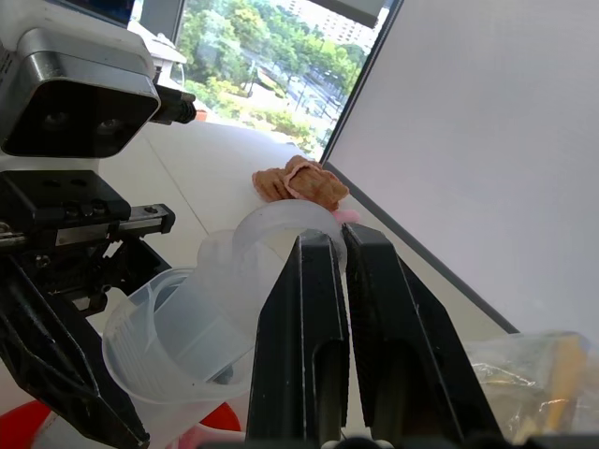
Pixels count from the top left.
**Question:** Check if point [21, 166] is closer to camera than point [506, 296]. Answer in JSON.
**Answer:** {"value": true}

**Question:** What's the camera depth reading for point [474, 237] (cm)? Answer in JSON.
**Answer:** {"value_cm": 66.9}

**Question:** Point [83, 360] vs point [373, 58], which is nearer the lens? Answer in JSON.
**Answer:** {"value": "point [83, 360]"}

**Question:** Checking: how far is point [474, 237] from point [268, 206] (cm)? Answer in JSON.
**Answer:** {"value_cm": 66.2}

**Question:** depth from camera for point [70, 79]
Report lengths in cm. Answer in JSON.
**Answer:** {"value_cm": 10.0}

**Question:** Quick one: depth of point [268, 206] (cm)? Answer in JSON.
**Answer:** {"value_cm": 9.9}

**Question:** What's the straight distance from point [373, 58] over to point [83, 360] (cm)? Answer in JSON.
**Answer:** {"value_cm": 87.4}

